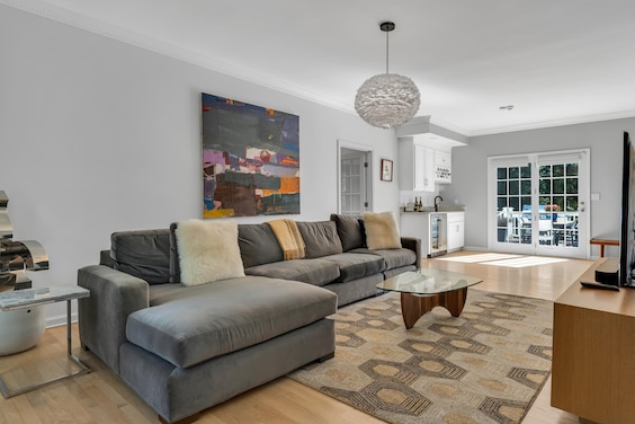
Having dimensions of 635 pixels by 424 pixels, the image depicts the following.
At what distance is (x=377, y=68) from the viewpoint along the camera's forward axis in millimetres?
4258

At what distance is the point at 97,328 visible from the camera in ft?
7.54

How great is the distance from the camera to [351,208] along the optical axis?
21.8 feet

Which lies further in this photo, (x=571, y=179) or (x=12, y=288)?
(x=571, y=179)

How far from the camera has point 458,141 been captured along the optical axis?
7422 millimetres

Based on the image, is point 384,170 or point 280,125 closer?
point 280,125

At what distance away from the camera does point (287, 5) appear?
294 centimetres

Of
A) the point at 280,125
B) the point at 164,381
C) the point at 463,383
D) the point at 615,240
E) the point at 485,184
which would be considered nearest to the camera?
the point at 164,381

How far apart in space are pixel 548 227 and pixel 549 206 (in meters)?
0.38

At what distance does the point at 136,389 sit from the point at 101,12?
292cm

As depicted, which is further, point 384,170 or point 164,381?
point 384,170

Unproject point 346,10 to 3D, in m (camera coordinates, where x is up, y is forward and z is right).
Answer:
(1.61, 2.99, 0.23)

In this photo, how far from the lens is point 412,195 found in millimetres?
7446

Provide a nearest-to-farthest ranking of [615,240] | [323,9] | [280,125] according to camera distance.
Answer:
[323,9] < [280,125] < [615,240]

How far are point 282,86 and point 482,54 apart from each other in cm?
238

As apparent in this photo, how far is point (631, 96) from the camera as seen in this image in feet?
17.1

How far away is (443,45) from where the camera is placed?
3625 mm

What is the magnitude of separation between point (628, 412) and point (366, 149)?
5142 millimetres

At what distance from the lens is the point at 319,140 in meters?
5.42

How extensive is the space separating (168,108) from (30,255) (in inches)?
74.8

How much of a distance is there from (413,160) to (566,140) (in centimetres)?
275

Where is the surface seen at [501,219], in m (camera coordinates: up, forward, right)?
(-0.15, 7.49, 3.71)

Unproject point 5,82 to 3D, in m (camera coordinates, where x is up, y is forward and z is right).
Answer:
(0.96, 2.88, -2.31)
